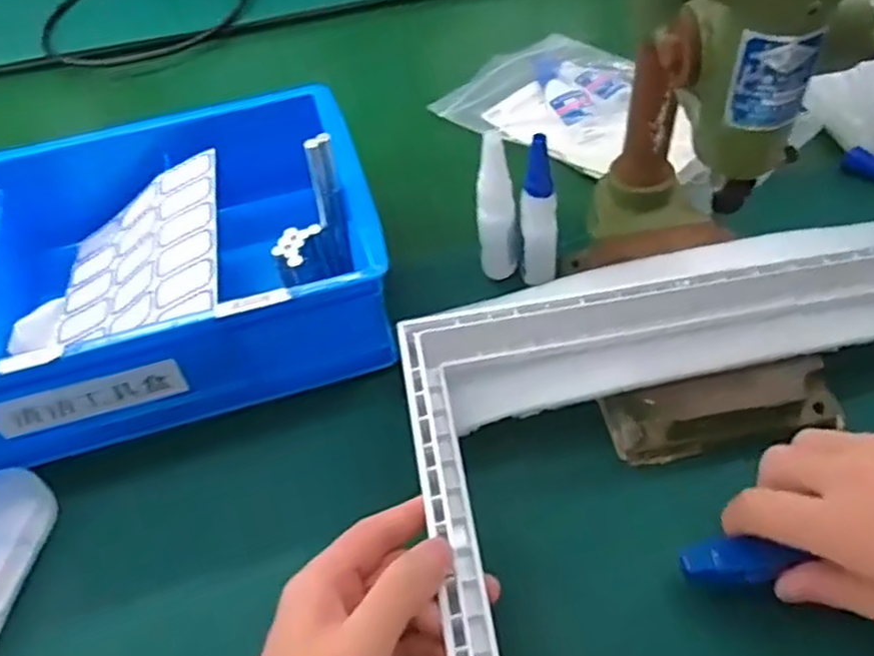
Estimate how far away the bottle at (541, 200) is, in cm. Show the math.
Endpoints: (537, 133), (543, 284)
Actual size ≈ 9.6 cm
Size in pixels = sqrt((543 - 537)^2 + (284 - 133)^2) = 151 px
Focal length ≈ 740 px
Distance = focal length * actual size / size in pixels = 740 * 9.6 / 151 = 47.0 cm
